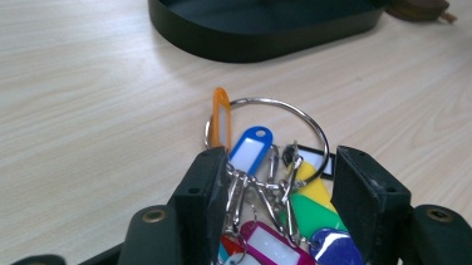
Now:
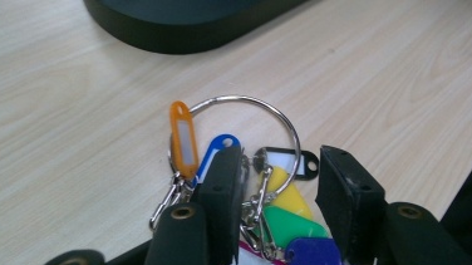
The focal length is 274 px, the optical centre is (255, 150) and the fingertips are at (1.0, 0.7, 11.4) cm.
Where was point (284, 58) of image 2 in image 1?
[316, 78]
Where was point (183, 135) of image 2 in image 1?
[222, 119]
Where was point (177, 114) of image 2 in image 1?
[219, 99]
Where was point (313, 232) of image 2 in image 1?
[340, 225]
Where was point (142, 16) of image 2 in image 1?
[190, 18]
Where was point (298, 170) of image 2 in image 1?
[325, 169]
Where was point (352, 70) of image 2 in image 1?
[378, 97]
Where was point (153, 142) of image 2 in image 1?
[191, 125]
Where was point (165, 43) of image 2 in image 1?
[211, 49]
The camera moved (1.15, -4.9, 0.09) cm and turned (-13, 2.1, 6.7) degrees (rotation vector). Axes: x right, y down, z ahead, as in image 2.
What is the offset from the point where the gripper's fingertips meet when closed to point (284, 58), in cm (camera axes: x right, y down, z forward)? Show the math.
Same point in image 1: (316, 78)
Lens distortion: small
Without the rotation = (316, 78) rotated by (13, -2.1, -6.7) degrees = (297, 0)
Shift in y = 0 - 58 = -58 px
Pixels from centre = 0 - 150 = -150 px
Depth = (focal length · move down - pixels from centre · move ahead) / shift = (274 · (-4.9) - (-150) · 0.09) / (-58) = (-1342.6 - (-13.5)) / (-58) = -1329.1 / (-58) = 22.9 cm
Right of the camera = (x - centre x) · depth / focal length = (284 - 255) · 22.9 / 274 = 2.4 cm
Down from the camera = (y - centre y) · depth / focal length = (58 - 150) · 22.9 / 274 = -7.7 cm
From the fingertips = (right, down, depth) - fingertips = (2.4, -7.7, 22.9) - (1.0, 0.7, 11.4) = (1.4, -8.4, 11.5) cm
Between the fingers? no
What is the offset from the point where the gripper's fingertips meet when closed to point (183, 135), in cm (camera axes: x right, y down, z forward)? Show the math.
Same point in image 1: (222, 119)
Lens distortion: small
Without the rotation = (222, 119) rotated by (13, -2.1, -6.7) degrees = (202, 58)
Shift in y = 58 - 135 = -77 px
Pixels from centre = 58 - 150 = -92 px
Depth = (focal length · move down - pixels from centre · move ahead) / shift = (274 · (-4.9) - (-92) · 0.09) / (-77) = (-1342.6 - (-8.28)) / (-77) = -1334.32 / (-77) = 17.3 cm
Right of the camera = (x - centre x) · depth / focal length = (183 - 255) · 17.3 / 274 = -4.5 cm
Down from the camera = (y - centre y) · depth / focal length = (135 - 150) · 17.3 / 274 = -0.9 cm
From the fingertips = (right, down, depth) - fingertips = (-4.5, -0.9, 17.3) - (1.0, 0.7, 11.4) = (-5.5, -1.6, 5.9) cm
Between the fingers? no
